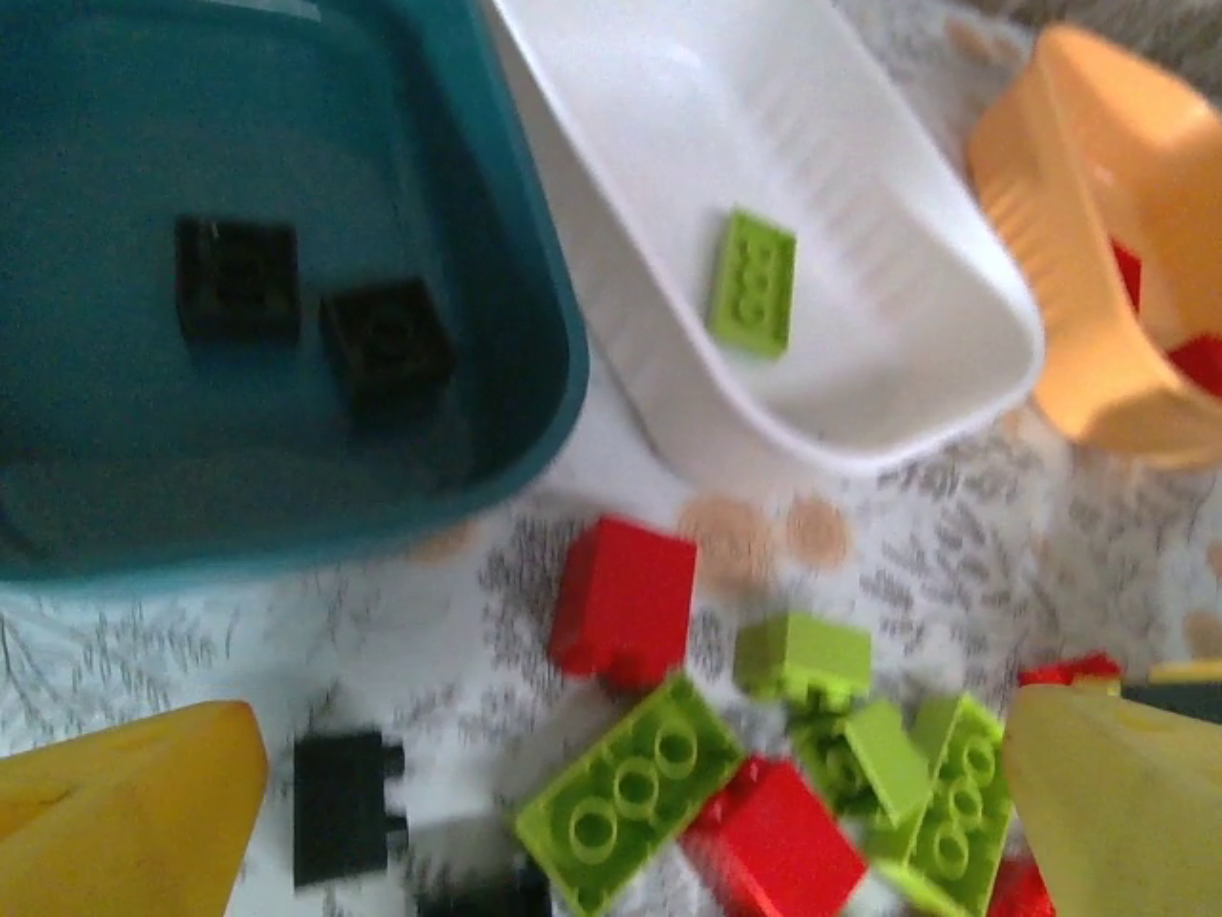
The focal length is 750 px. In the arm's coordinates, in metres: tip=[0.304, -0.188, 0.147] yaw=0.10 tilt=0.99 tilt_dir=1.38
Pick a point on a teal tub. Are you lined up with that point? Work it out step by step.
Teal tub: pixel (285, 507)
Going straight down, the gripper lands at: (441, 792)
Offset right in the picture ≈ -0.053 m
Offset up in the picture ≈ 0.075 m
Picture right, in the arm's axes = (cos(yaw), sin(yaw)) = (cos(0.10), sin(0.10)) = (0.995, 0.100)
Picture up, in the arm's axes = (-sin(yaw), cos(yaw)) = (-0.100, 0.995)
Move = offset right · picture right + offset up · picture up = -0.053 · (0.995, 0.100) + 0.075 · (-0.100, 0.995) = (-0.060, 0.069) m
Goal = tip + move = (0.304, -0.188) + (-0.060, 0.069) = (0.244, -0.119) m
Length of the move = √((-0.060)² + 0.069²) = 0.091 m
Lined up (within 0.02 m)? 0.091 ≥ 0.02, so no
